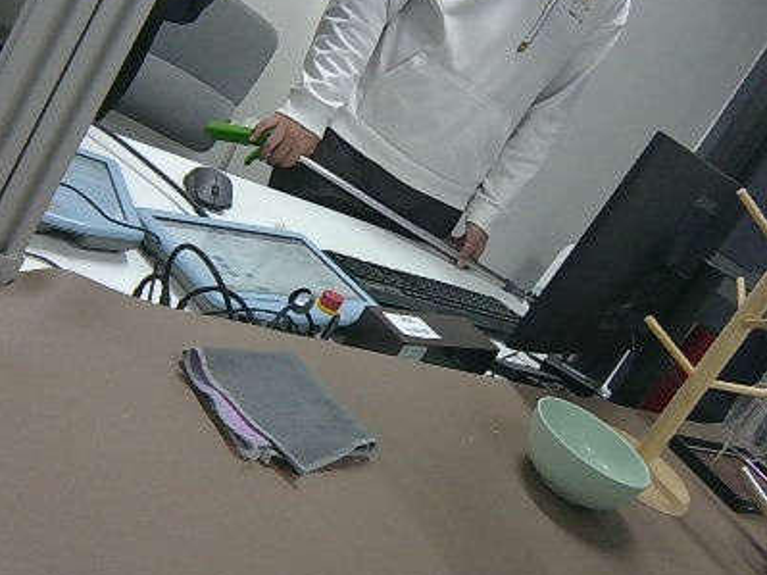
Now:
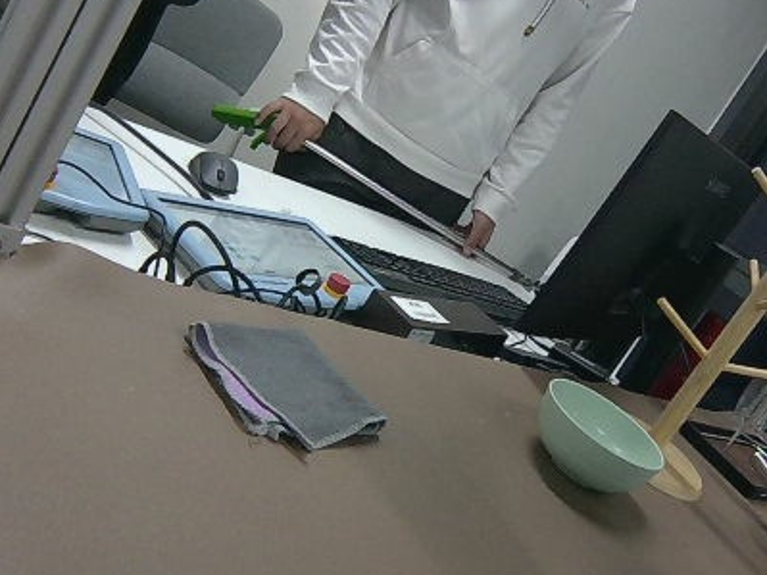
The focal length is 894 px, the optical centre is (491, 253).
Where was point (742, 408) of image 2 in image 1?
[731, 421]
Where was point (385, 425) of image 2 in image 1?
[375, 447]
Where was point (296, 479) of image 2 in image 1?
[288, 502]
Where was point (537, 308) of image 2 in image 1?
[529, 323]
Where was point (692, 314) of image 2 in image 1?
[682, 328]
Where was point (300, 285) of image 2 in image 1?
[293, 304]
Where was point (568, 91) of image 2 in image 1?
[560, 104]
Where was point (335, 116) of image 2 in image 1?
[329, 131]
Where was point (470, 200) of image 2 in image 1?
[463, 213]
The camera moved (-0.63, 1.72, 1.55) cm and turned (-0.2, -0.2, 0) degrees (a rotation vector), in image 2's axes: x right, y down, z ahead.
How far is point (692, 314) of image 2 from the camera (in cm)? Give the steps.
Match in image 1: (682, 328)
Lens distortion: small
Without the rotation = (682, 328) rotated by (0.2, 0.2, 0) degrees = (685, 325)
Parallax in y = 325 - 314 = 11 px
Pixels from centre = 325 - 253 = 72 px
Depth = (focal length * move down - pixels from centre * move ahead) / parallax = (894 * 1.72 - 72 * 1.55) / 11 = (1537.68 - 111.6) / 11 = 1426.08 / 11 = 129.6 cm
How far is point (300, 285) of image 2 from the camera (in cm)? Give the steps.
Match in image 1: (293, 304)
Lens distortion: small
Without the rotation = (293, 304) rotated by (0.2, 0.2, 0) degrees = (296, 301)
Parallax in y = 301 - 285 = 16 px
Pixels from centre = 301 - 253 = 48 px
Depth = (focal length * move down - pixels from centre * move ahead) / parallax = (894 * 1.72 - 48 * 1.55) / 16 = (1537.68 - 74.4) / 16 = 1463.28 / 16 = 91.5 cm
